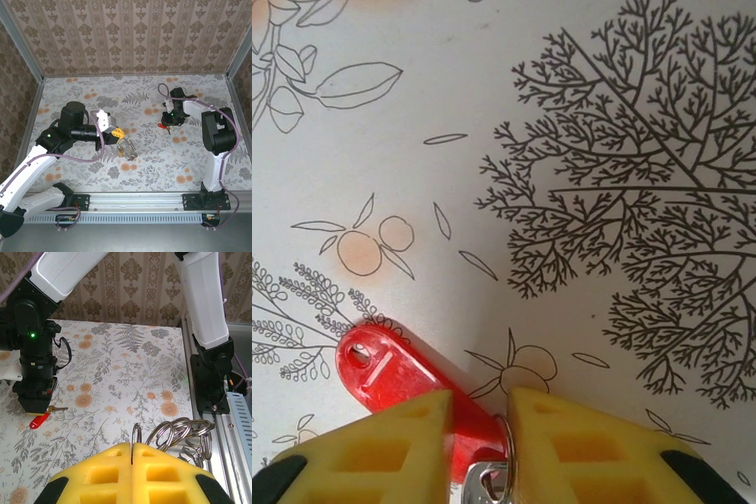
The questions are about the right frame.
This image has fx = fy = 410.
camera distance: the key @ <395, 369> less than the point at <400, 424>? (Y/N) N
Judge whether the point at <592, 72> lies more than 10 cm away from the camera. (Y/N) N
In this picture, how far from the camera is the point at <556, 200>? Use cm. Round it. 8 cm
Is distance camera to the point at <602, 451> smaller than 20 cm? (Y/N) Y
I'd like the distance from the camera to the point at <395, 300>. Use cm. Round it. 9 cm
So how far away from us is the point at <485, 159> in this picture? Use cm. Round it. 8 cm
